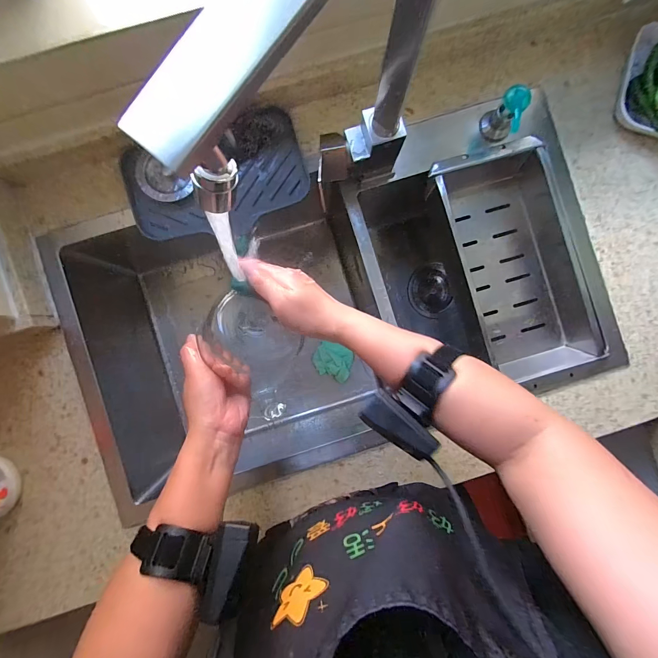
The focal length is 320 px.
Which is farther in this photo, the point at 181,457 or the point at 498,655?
the point at 181,457

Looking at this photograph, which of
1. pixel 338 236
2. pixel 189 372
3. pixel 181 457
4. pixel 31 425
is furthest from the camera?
pixel 338 236

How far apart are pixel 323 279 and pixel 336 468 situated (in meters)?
0.353

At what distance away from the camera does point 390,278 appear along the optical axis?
66.4 cm

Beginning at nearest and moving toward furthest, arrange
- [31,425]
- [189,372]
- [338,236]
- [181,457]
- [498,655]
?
[498,655]
[181,457]
[189,372]
[31,425]
[338,236]

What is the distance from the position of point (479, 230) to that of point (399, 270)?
0.166 meters

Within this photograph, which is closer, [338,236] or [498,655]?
[498,655]

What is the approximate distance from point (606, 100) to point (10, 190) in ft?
2.772

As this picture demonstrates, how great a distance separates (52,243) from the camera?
1.474 feet

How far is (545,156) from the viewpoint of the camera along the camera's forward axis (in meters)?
0.470

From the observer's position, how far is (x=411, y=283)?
649 millimetres

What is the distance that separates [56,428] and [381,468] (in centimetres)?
45.2

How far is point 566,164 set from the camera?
47.7cm

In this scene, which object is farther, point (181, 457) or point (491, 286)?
point (491, 286)

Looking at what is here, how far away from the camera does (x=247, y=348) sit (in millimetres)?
609

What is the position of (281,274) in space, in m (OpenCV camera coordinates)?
(-0.050, -0.057, 0.341)

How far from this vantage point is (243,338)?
604mm

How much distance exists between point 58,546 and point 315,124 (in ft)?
2.246

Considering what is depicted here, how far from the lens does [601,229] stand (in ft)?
1.559

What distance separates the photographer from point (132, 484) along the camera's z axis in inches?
17.70

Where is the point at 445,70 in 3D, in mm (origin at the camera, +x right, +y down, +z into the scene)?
(168, -373, 468)

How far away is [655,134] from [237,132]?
588 millimetres

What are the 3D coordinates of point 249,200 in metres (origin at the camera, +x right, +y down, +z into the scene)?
(-0.112, -0.179, 0.452)
